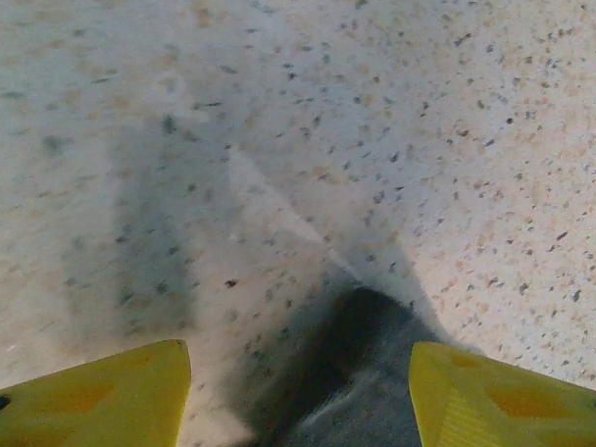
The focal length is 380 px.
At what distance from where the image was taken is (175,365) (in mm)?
85

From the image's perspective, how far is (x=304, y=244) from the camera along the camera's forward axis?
110 millimetres

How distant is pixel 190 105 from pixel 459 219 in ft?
0.293

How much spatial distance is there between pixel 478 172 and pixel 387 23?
5.5 centimetres

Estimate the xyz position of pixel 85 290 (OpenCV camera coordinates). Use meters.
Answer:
(-0.053, 0.017, 0.094)

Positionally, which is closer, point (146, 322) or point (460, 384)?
point (460, 384)

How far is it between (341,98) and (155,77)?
4.9 centimetres

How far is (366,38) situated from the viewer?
4.19 inches

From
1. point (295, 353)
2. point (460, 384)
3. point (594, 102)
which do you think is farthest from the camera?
point (594, 102)

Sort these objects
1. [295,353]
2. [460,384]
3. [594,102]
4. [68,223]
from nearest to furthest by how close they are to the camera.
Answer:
[460,384]
[68,223]
[295,353]
[594,102]

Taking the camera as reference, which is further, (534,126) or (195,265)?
(534,126)

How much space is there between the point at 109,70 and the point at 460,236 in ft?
0.369

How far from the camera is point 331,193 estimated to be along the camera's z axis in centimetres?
11.0

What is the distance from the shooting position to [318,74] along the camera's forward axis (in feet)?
0.341

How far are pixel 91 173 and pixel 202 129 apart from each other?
2.9 centimetres

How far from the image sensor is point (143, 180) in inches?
3.73

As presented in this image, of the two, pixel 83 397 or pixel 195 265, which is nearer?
pixel 83 397

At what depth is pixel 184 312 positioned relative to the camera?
102mm

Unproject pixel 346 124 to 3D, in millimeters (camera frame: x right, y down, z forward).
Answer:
(14, -28, 108)

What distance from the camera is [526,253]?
0.135m

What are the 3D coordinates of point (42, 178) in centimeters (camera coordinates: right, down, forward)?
(-6.0, -1.0, 8.8)

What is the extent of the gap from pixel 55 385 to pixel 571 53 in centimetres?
17.3

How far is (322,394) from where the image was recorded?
0.349 feet
